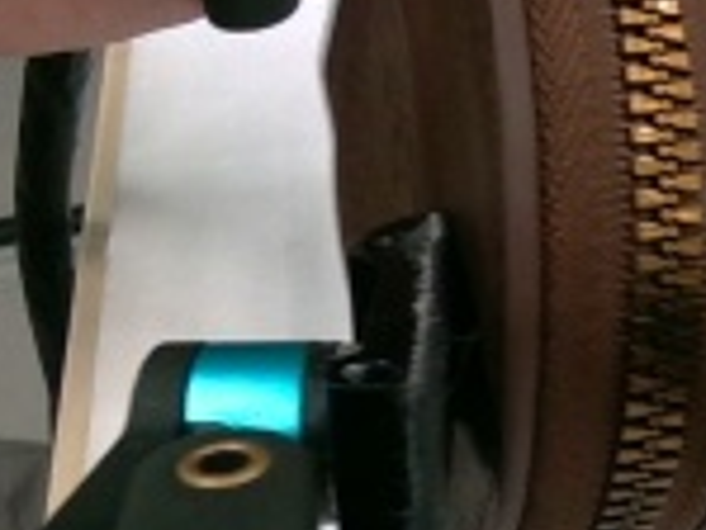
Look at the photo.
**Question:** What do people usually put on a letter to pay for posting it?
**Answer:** A postage stamp

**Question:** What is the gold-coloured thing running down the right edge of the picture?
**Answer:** It is the teeth of a metal zipper.

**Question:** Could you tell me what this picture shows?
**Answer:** A close-up of a brown pouch-like item with a brass-coloured zipper beside black gripper parts with a shiny turquoise band, over a white surface.

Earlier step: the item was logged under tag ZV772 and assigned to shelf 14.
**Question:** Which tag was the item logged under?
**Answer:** ZV772

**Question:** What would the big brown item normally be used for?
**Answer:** Holding and carrying small belongings

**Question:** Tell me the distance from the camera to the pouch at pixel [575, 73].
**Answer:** 9.5 centimetres

